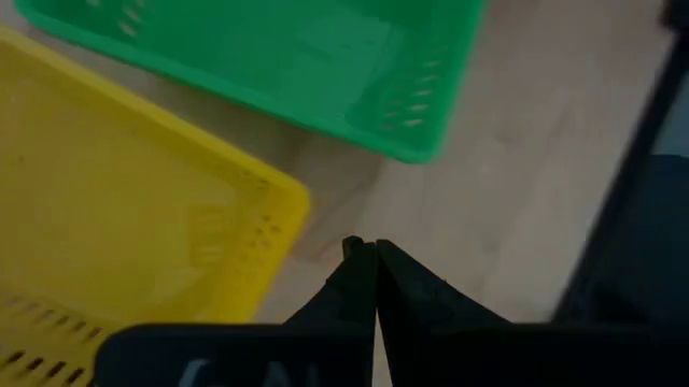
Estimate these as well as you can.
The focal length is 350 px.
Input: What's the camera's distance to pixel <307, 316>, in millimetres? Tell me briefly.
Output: From the lens, pixel <307, 316> is about 60 millimetres away.
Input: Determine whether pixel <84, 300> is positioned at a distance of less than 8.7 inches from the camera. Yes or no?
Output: Yes
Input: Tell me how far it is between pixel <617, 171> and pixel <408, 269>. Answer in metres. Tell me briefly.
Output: In the real scene, pixel <617, 171> and pixel <408, 269> are separated by 0.235 metres, point to point.
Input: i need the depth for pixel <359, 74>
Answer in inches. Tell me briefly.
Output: Seen from the camera, pixel <359, 74> lies at a depth of 7.6 inches.
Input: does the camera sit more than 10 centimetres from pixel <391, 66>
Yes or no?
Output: Yes
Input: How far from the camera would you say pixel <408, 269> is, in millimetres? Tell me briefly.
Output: From where the picture was taken, pixel <408, 269> is about 82 millimetres away.
